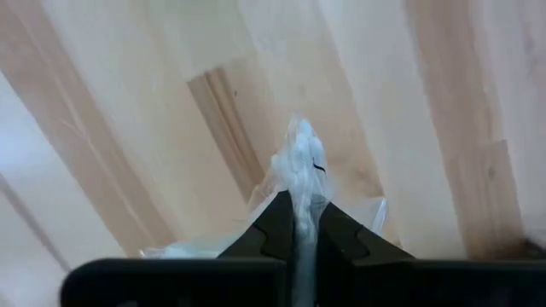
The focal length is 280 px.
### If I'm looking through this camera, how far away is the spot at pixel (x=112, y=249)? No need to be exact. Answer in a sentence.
In this image, the depth of the spot at pixel (x=112, y=249) is roughly 7 in.

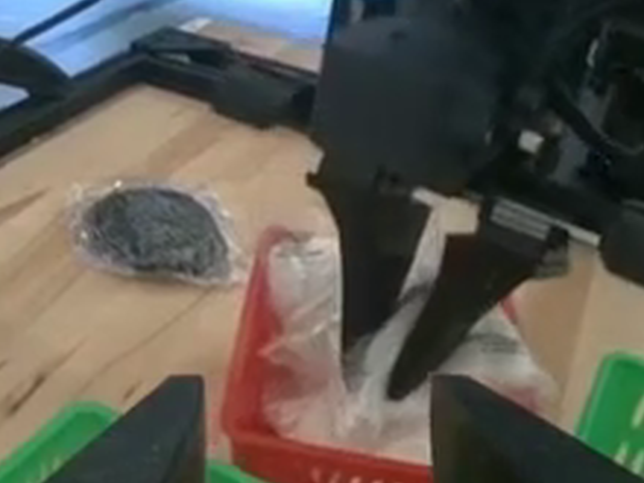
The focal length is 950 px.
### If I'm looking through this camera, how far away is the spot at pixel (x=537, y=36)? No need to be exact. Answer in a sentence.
In this image, the depth of the spot at pixel (x=537, y=36) is roughly 11 in.

